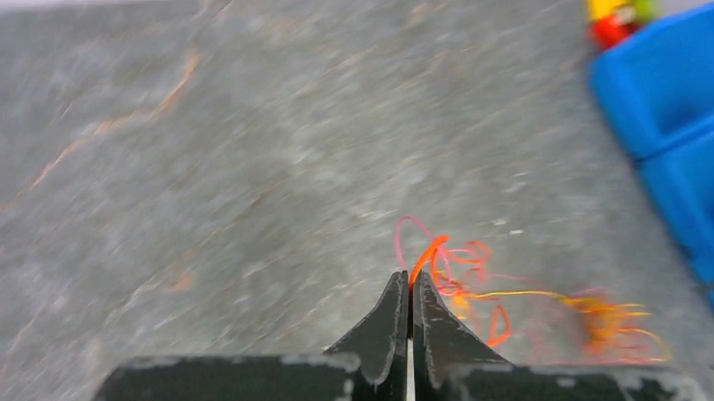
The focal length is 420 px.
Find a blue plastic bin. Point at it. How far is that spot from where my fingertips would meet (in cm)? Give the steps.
Where the fingertips would meet: at (410, 282), depth ≈ 14.9 cm
Blue plastic bin: at (679, 77), depth ≈ 70.2 cm
Ahead = object depth - fingertip depth = 70.2 - 14.9 = 55.3 cm
Right of the fingertips ≈ 45.0 cm
Down from the fingertips ≈ -27.4 cm
Distance = √(ahead² + right² + down²) = √(55.3² + 45.0² + (-27.4)²) = 76.4 cm
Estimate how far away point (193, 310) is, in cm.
34.5
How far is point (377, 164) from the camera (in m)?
0.45
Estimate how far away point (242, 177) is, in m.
0.39
